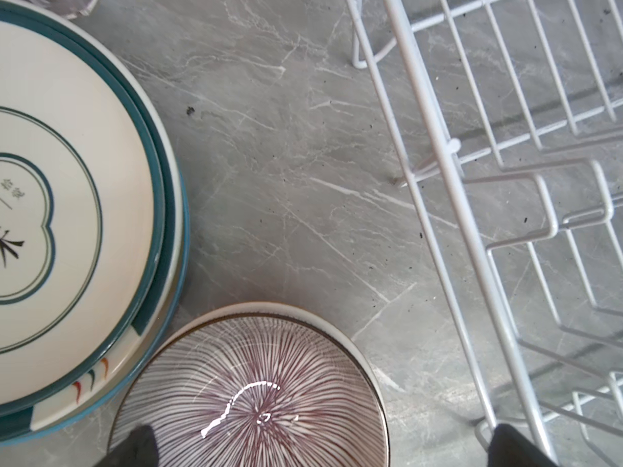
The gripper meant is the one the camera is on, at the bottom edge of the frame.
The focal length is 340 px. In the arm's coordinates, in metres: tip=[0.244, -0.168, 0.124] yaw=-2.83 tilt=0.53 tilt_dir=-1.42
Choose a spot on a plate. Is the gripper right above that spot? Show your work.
Plate: pixel (258, 400)
Spot straight below the gripper: (309, 372)
Error right in the image ≈ -0.025 m
Error up in the image ≈ -0.013 m
Image right, in the arm's axes = (cos(yaw), sin(yaw)) = (cos(-2.83), sin(-2.83)) = (-0.952, -0.307)
Image up, in the arm's axes = (-sin(yaw), cos(yaw)) = (0.307, -0.952)
Move = error right · image right + error up · image up = -0.025 · (-0.952, -0.307) + (-0.013) · (0.307, -0.952) = (0.020, 0.020) m
Goal = tip + move = (0.244, -0.168) + (0.020, 0.020) = (0.264, -0.148) m
Length of the move = √(0.020² + 0.020²) = 0.028 m
Lined up (within 0.02 m)? 0.028 ≥ 0.02, so no
